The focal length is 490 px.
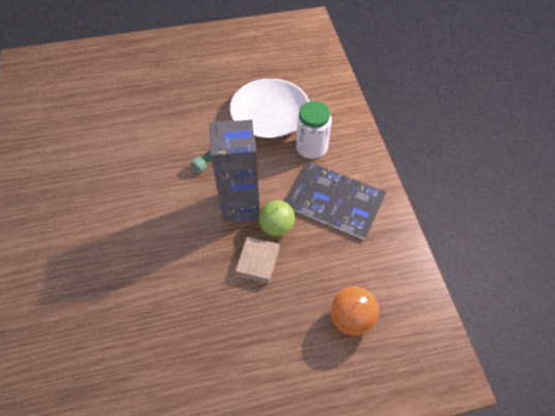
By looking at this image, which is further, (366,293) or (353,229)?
(353,229)

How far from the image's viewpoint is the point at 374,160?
40.71 inches

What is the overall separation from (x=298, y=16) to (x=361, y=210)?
625 millimetres

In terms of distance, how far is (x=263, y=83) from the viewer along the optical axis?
1.121m

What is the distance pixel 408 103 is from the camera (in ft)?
6.642

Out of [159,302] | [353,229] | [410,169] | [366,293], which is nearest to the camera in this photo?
[366,293]

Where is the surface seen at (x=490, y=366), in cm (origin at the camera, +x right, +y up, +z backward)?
(63.5, -47.2, -145.7)

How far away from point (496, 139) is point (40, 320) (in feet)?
5.646

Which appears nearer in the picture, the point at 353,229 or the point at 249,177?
the point at 249,177

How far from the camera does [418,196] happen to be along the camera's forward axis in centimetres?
178.0

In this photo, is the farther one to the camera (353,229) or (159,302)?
(353,229)

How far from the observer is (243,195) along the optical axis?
2.899 feet

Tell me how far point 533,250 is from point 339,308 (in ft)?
3.806

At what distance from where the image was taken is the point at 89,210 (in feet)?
3.192

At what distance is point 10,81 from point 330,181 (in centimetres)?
79.3

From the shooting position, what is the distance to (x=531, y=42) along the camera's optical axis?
222.7 cm

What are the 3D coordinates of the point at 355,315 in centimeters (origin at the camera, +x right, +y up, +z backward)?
(12.4, -17.2, -78.4)

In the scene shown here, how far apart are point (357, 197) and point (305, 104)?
0.692 feet

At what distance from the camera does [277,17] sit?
1289mm

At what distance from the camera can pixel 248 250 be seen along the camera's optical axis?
0.900 metres

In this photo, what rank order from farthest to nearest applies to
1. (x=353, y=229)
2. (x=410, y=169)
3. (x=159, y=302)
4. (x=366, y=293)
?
1. (x=410, y=169)
2. (x=353, y=229)
3. (x=159, y=302)
4. (x=366, y=293)

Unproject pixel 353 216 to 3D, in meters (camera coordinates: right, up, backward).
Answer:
(0.147, -0.017, -0.947)

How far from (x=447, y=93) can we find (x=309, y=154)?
50.42 inches
